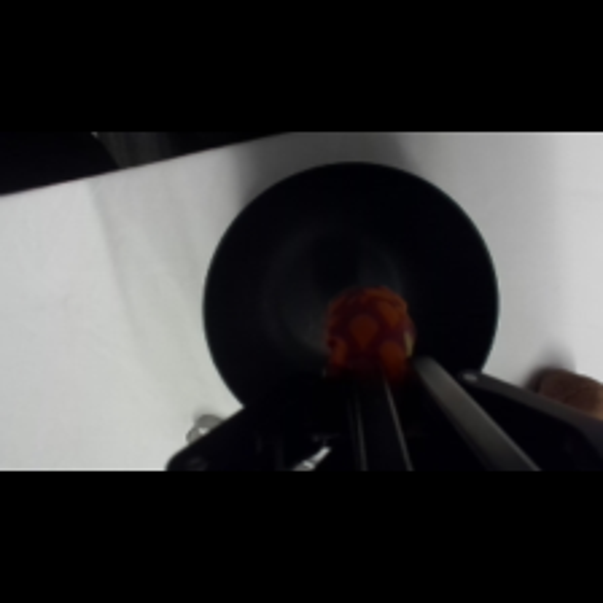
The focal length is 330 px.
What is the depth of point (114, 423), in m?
0.274
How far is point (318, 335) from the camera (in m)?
0.257
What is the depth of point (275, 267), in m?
0.244
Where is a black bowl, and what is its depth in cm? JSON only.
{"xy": [316, 235], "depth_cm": 24.3}
